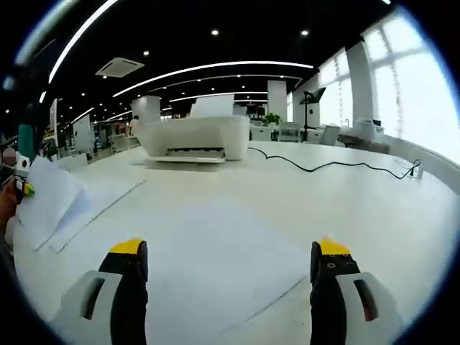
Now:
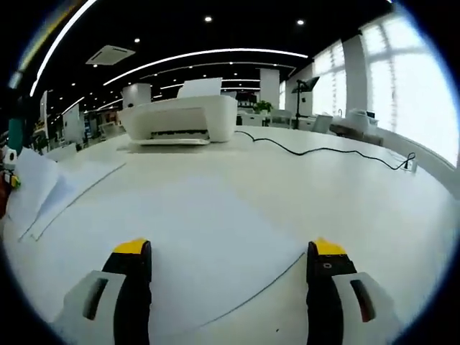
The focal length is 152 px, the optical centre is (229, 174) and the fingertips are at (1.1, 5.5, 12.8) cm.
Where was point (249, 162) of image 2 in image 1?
[264, 180]
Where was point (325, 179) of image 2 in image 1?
[334, 194]
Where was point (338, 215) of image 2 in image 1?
[345, 226]
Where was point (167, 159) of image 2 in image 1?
[187, 178]
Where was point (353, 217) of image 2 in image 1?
[359, 227]
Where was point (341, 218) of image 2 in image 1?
[348, 229]
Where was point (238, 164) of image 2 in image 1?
[255, 183]
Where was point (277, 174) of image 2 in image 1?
[292, 192]
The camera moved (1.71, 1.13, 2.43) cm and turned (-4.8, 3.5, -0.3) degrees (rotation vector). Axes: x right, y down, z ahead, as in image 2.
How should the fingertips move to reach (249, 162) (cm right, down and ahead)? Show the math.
Same point in image 1: (264, 180)
Lens distortion: small
Corrected for the turn = (264, 180) rotated by (4.8, -3.5, 0.3) degrees = (254, 167)
Shift in x = 254 - 249 = 5 px, too small to triangulate
Depth ≈ 31.1 cm
Right of the camera ≈ 4.1 cm
Down from the camera ≈ -2.7 cm
From the fingertips = (right, down, depth) - fingertips = (4.1, -2.7, 31.1) - (1.1, 5.5, 12.8) = (3.0, -8.2, 18.3) cm
Between the fingers? no
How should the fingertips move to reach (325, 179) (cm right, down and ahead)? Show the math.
Same point in image 1: (334, 194)
Lens distortion: too large to triangulate
Depth ≈ 23.2 cm
Right of the camera ≈ 17.1 cm
Down from the camera ≈ 0.8 cm
From the fingertips = (right, down, depth) - fingertips = (17.1, 0.8, 23.2) - (1.1, 5.5, 12.8) = (16.0, -4.7, 10.4) cm
Between the fingers? no
